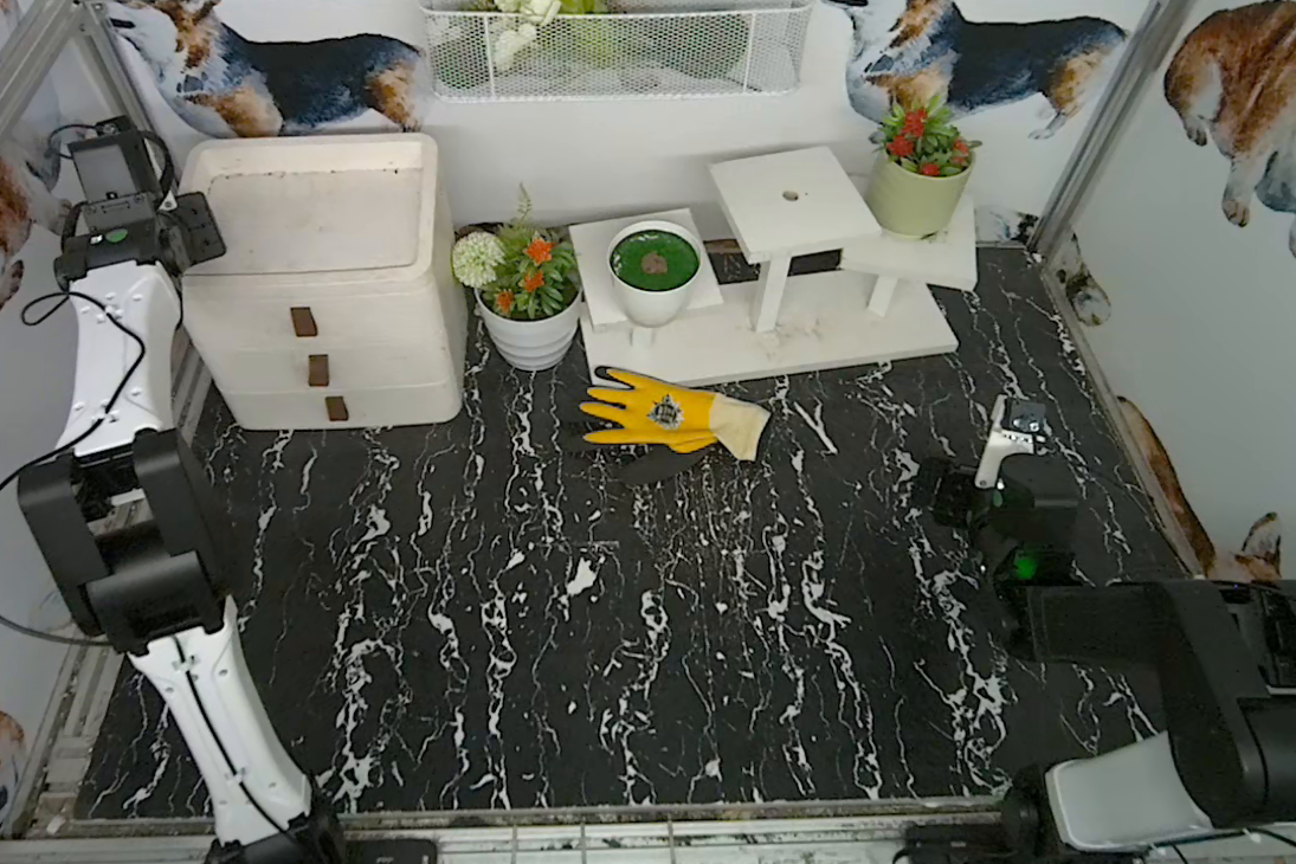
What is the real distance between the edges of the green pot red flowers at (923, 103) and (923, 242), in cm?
17.6
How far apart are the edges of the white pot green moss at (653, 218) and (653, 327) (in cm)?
11.6
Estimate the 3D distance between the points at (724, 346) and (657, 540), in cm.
27.8
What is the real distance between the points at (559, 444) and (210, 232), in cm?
44.4
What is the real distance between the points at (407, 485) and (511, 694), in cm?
26.8
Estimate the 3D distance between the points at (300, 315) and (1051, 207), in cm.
99.5
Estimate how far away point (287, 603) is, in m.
0.92
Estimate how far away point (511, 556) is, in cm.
95.3
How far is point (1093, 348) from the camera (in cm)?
119.2
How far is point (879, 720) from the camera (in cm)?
84.7
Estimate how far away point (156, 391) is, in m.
0.59
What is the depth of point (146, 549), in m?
0.55
